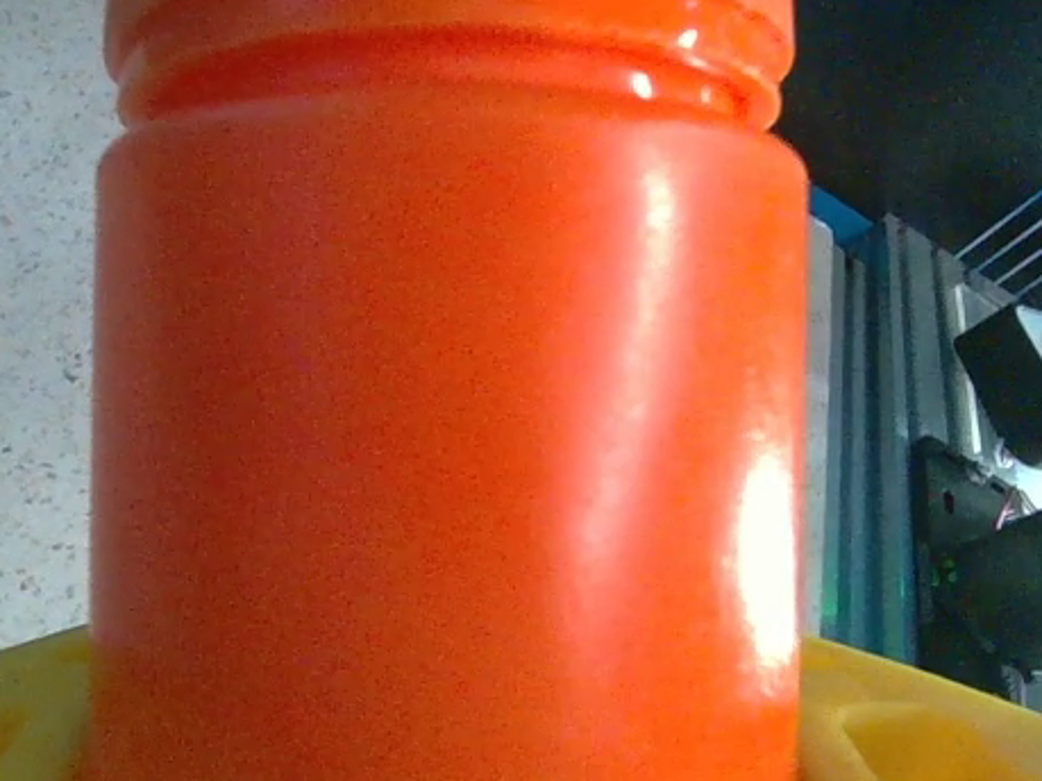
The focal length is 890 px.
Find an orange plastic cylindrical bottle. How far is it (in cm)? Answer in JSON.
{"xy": [452, 203], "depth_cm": 5.1}
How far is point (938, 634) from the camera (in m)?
0.406
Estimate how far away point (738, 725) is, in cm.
5.7
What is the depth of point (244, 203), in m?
0.053
